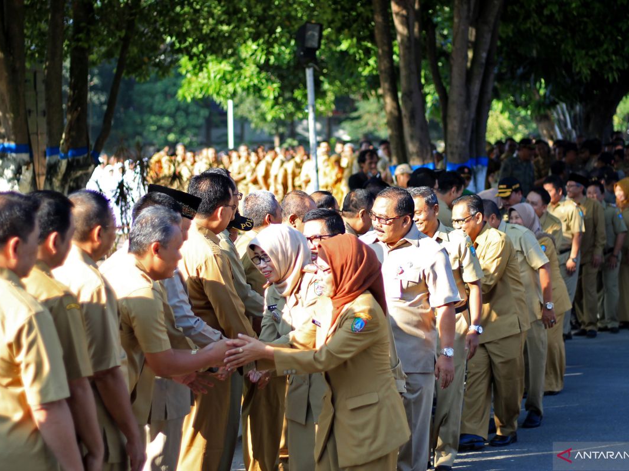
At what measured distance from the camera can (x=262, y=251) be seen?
547 centimetres

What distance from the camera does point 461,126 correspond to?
1329cm

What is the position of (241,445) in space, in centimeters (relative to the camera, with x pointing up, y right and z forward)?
(-174, -60, 764)

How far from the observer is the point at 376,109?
2193 inches

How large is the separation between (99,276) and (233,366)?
44.3 inches

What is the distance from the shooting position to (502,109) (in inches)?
1051

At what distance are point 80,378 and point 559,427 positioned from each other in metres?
5.43

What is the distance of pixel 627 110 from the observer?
51.2 metres

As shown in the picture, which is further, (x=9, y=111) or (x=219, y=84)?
(x=219, y=84)

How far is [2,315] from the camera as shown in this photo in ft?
10.4

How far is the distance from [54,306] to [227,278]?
1.96 metres

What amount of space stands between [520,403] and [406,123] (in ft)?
20.5

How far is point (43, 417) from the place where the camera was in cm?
323

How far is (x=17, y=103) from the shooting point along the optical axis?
10.6 meters

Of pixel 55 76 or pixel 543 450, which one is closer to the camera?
pixel 543 450

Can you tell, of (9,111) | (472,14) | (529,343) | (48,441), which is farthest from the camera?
(472,14)

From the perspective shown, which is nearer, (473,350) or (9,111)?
(473,350)

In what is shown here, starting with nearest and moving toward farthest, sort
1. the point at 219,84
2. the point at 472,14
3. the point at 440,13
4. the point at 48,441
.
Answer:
1. the point at 48,441
2. the point at 472,14
3. the point at 440,13
4. the point at 219,84

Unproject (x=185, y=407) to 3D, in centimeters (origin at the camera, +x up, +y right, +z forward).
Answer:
(-93, -70, 503)

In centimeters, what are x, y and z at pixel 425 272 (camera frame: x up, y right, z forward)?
(-23, 70, 585)

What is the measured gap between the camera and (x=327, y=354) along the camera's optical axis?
436 cm

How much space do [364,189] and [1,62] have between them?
490 cm

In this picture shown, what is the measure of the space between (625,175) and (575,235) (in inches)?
237
